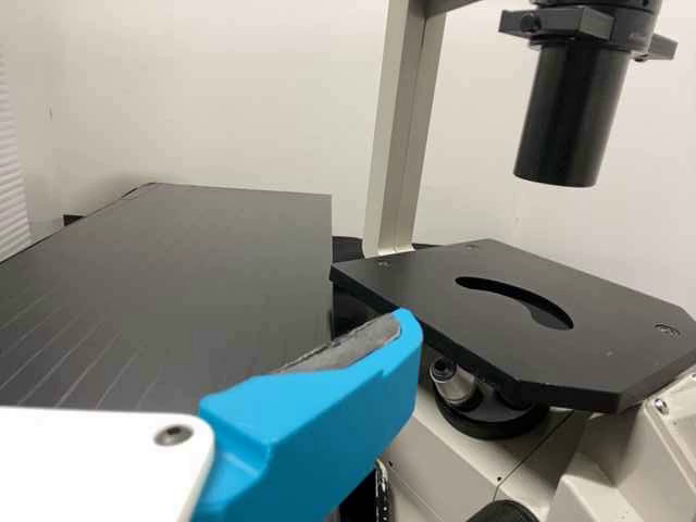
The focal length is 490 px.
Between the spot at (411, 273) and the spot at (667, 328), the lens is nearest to the spot at (667, 328).
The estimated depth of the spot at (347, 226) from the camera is 100 centimetres.
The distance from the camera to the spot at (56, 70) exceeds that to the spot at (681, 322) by 64 centimetres.
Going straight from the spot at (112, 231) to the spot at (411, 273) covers 33 centimetres.
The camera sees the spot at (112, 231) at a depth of 50 centimetres.
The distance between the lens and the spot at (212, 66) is 91 centimetres.
